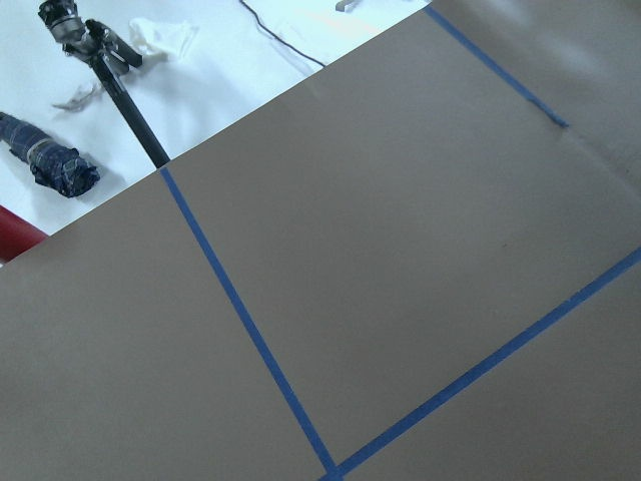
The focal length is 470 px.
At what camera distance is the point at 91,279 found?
52.9 centimetres

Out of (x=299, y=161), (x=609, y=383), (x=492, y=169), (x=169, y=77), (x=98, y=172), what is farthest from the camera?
(x=169, y=77)

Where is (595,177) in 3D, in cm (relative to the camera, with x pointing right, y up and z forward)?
(28.4, 6.8, 48.1)

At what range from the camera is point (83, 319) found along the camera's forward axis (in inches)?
20.10

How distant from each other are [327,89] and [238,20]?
33.2 cm

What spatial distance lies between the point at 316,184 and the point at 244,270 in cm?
12.6

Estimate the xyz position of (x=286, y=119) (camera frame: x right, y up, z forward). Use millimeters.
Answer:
(-42, 152, 574)

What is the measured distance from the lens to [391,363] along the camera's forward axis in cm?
44.1

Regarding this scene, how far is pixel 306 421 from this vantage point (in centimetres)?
43.2

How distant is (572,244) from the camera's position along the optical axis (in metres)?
0.458

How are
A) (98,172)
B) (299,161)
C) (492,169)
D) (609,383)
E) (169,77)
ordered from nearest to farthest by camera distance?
(609,383), (492,169), (299,161), (98,172), (169,77)

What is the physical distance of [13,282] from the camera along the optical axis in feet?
1.787

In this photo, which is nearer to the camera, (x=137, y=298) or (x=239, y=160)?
(x=137, y=298)

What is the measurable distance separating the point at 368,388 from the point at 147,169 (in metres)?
0.494

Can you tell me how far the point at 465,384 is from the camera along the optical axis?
1.388ft

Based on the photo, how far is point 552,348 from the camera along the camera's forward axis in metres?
0.423

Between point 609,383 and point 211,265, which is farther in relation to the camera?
point 211,265

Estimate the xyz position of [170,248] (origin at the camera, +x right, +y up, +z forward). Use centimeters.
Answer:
(-17.0, -0.5, 52.8)

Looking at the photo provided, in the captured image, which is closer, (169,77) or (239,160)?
(239,160)

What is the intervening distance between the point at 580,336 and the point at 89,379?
483 mm

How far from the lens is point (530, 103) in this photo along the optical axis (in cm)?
52.9

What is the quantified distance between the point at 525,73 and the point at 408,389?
0.387m

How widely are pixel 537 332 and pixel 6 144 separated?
2.786 ft
